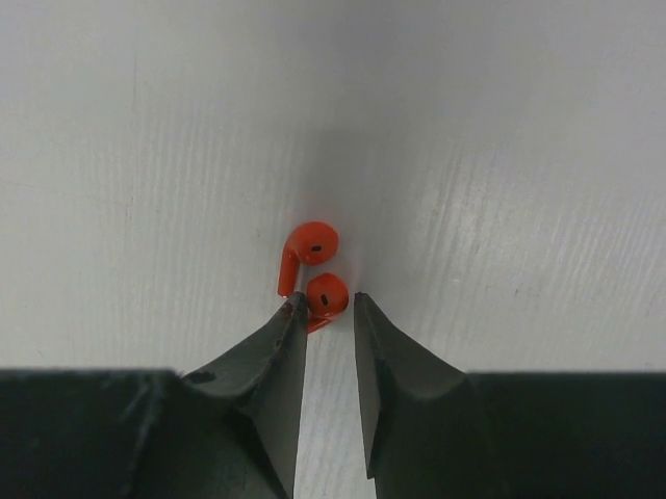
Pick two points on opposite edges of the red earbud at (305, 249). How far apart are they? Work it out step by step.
Physical size ≈ 2.5 cm
Edges: (280, 272), (331, 227)
Size in the image = √((331 - 280)² + (272 - 227)²) = 68 px
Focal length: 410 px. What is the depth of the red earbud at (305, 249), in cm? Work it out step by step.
Distance from the camera = focal length · physical size / size in the image = 410 · 2.5 / 68 = 15.1 cm
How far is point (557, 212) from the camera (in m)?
0.137
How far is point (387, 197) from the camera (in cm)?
14.1
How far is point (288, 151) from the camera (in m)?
0.139
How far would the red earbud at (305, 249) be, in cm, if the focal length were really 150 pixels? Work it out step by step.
Distance from the camera = focal length · physical size / size in the image = 150 · 2.5 / 68 = 5.5 cm
